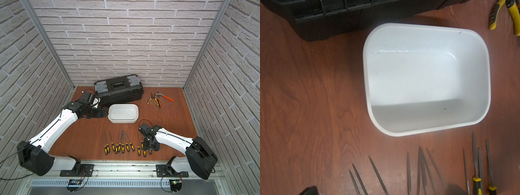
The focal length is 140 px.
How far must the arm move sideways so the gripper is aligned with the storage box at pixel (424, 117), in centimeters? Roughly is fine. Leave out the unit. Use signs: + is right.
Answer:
9
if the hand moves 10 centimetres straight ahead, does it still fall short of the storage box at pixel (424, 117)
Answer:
yes
